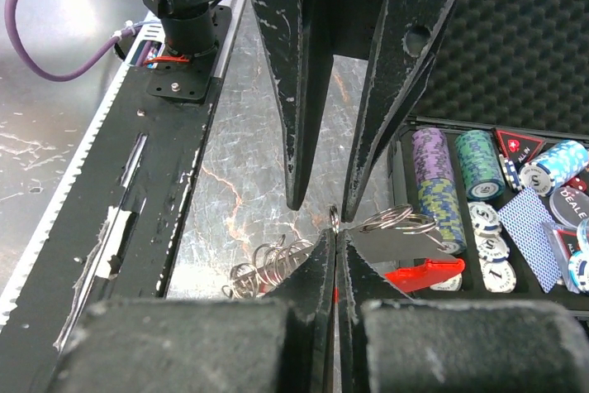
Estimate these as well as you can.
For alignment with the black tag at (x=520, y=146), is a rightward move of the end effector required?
yes
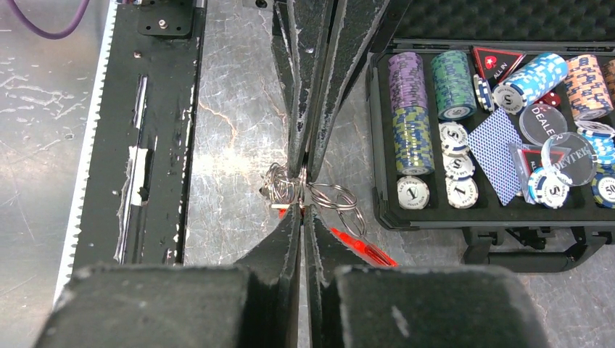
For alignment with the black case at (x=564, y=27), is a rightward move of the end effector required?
yes
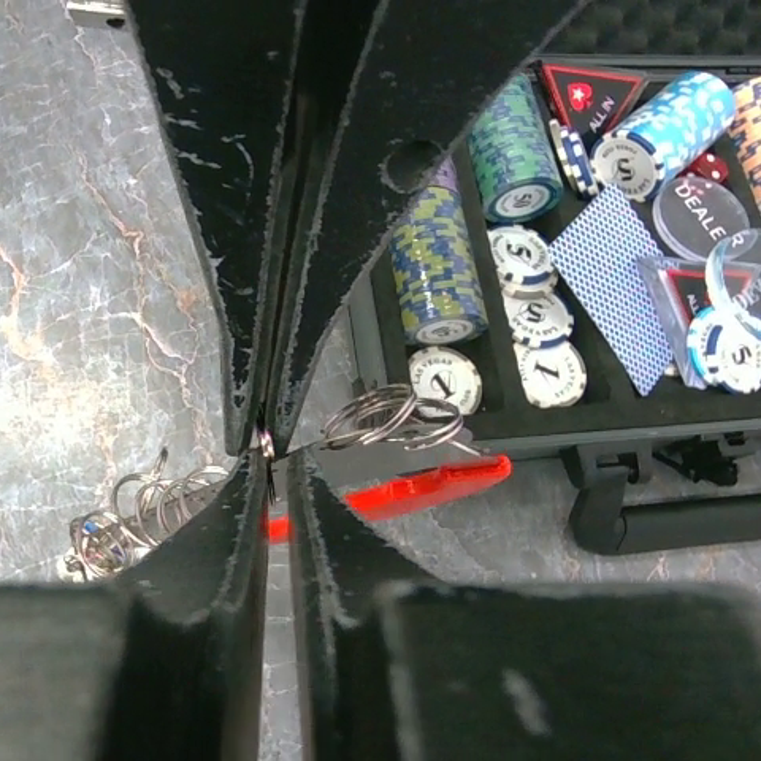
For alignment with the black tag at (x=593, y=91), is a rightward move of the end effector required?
yes
